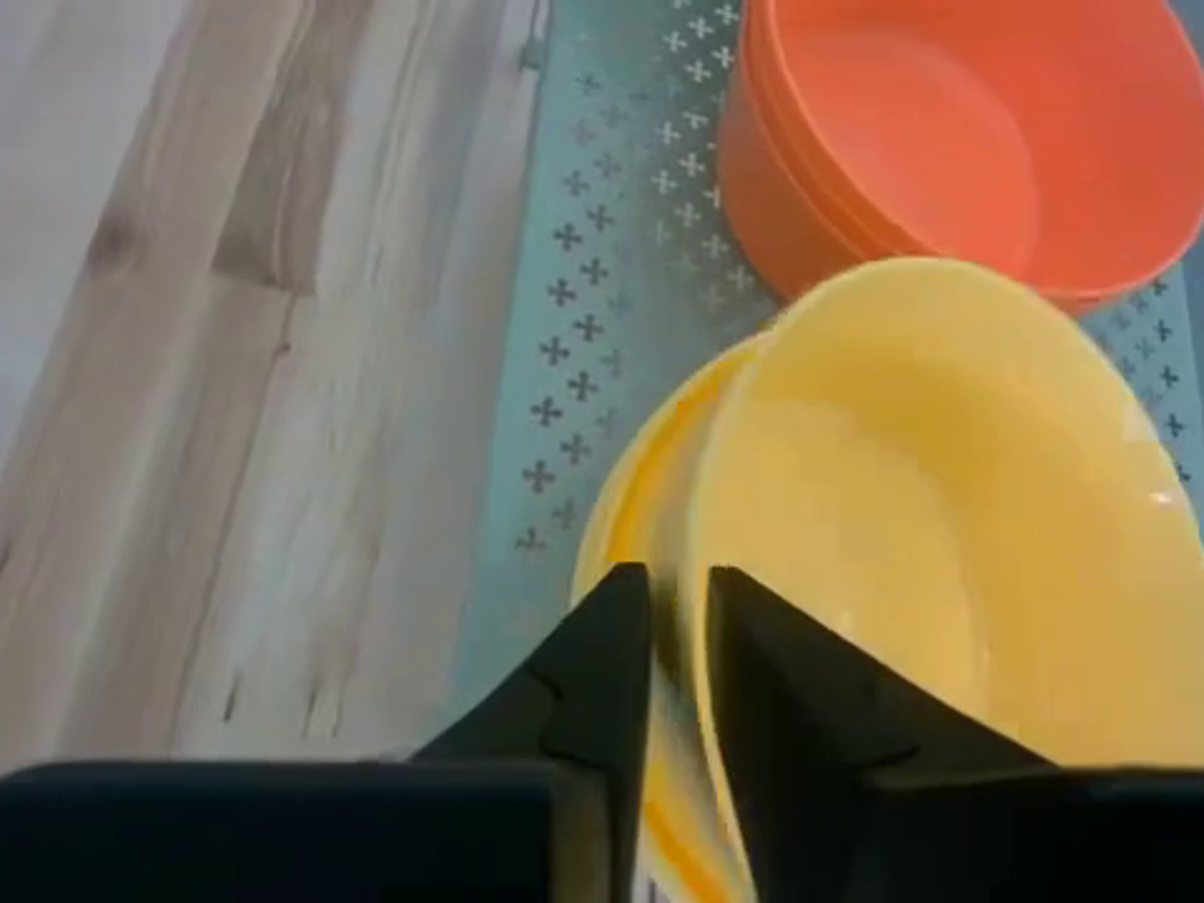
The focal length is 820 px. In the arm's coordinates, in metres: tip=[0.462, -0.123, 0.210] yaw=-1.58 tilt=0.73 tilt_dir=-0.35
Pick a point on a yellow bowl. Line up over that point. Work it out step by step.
Yellow bowl: at (939, 492)
Where the gripper would land: (468, 683)
Offset right in the picture ~ 0.067 m
Offset up in the picture ~ 0.028 m
Picture right, in the arm's axes = (cos(yaw), sin(yaw)) = (cos(-1.58), sin(-1.58)) = (-0.009, -1.000)
Picture up, in the arm's axes = (-sin(yaw), cos(yaw)) = (1.000, -0.009)
Move = offset right * picture right + offset up * picture up = 0.067 * (-0.009, -1.000) + 0.028 * (1.000, -0.009) = (0.027, -0.067) m
Goal = tip + move = (0.462, -0.123) + (0.027, -0.067) = (0.489, -0.190) m
Distance to move = sqrt(0.027**2 + (-0.067)**2) = 0.072 m
Lined up to begin with (within 0.02 m)? 0.072 >= 0.02, so no
